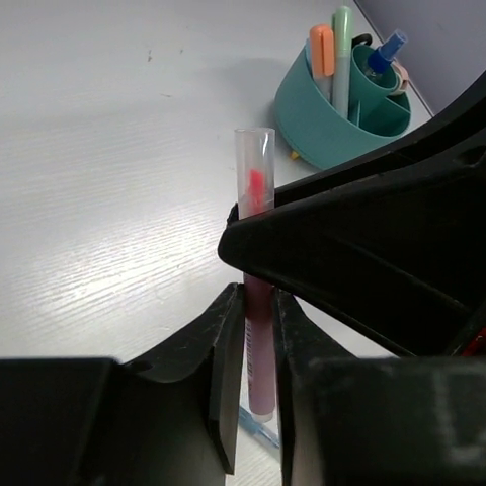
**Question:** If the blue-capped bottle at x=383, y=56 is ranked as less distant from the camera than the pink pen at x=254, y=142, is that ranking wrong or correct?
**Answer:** Wrong.

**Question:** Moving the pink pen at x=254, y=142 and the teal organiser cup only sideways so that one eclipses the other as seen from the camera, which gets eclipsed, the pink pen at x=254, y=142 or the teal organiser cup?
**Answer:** The teal organiser cup.

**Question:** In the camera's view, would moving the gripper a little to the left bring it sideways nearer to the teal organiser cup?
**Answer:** No.

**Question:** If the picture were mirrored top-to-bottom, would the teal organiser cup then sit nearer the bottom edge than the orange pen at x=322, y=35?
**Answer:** No.

